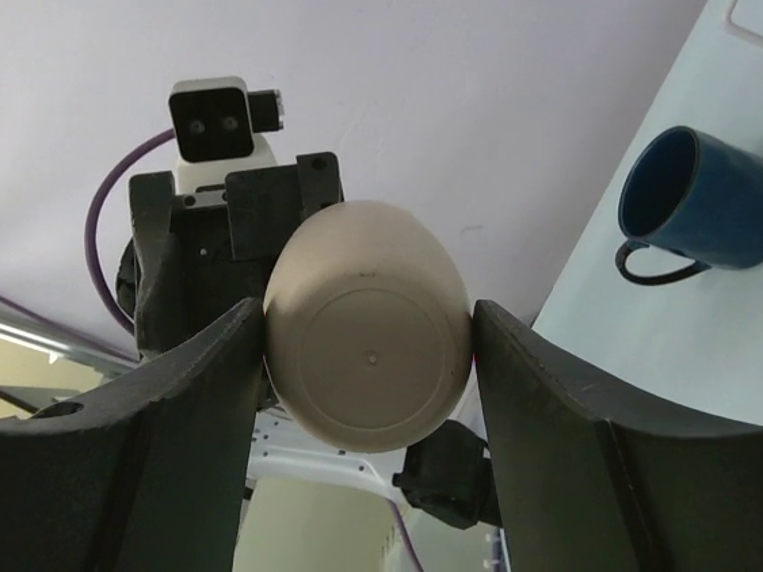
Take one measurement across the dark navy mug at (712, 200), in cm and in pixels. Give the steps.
Physical size ≈ 10.8 cm
Edge pixels: (678, 280), (735, 148)
Apparent size = √((735 − 678)² + (280 − 148)²) = 144 px
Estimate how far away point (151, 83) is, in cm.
70.4
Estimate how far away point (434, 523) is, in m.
0.736
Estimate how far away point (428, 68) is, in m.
0.679
